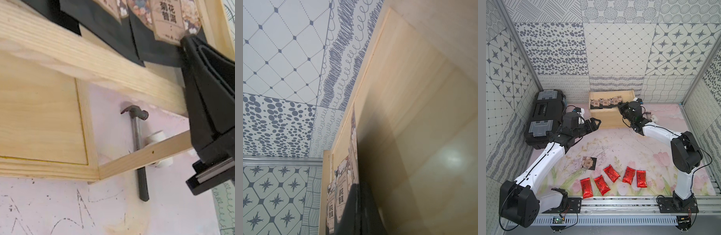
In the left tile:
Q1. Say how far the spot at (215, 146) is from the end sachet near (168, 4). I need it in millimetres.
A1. 124

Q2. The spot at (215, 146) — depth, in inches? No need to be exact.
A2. 9

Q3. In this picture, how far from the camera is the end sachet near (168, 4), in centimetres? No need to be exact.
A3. 28

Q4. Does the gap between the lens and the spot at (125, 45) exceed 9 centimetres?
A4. yep

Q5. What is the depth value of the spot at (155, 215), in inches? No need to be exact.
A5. 22

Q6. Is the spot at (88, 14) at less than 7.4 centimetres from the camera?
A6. nope

